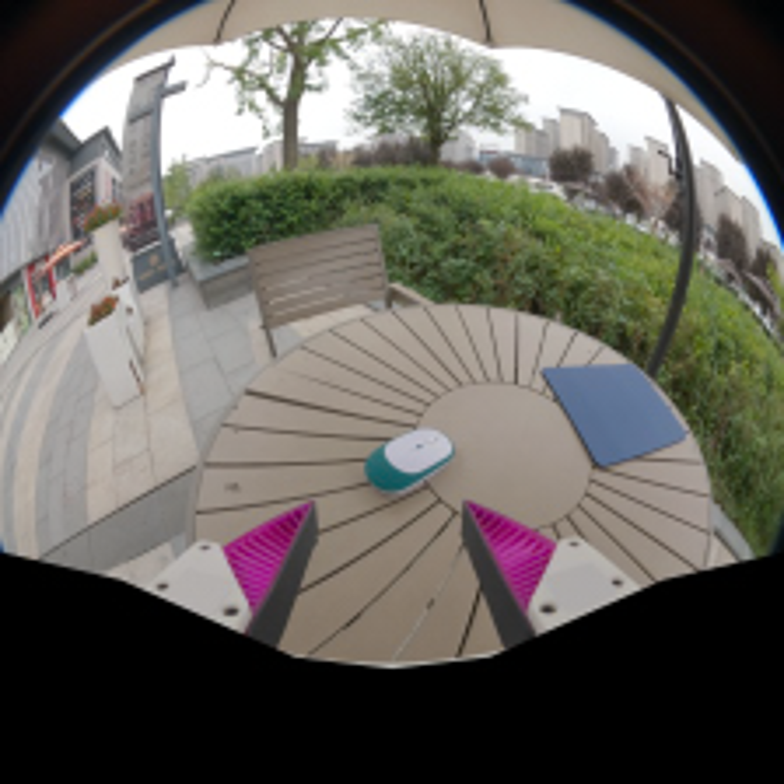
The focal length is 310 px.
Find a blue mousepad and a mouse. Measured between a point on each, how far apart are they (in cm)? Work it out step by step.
Blue mousepad: at (617, 411), depth ≈ 38.3 cm
Mouse: at (404, 463), depth ≈ 30.5 cm
Difference across the image ≈ 34.4 cm
Depth difference = 38.3 - 30.5 = 7.8 cm
Straight-line distance = √(difference across the image² + depth difference²) = √(34.4² + 7.8²) = 35.3 cm
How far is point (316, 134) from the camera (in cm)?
349.8
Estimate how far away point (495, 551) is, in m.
0.104
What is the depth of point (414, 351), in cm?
51.2
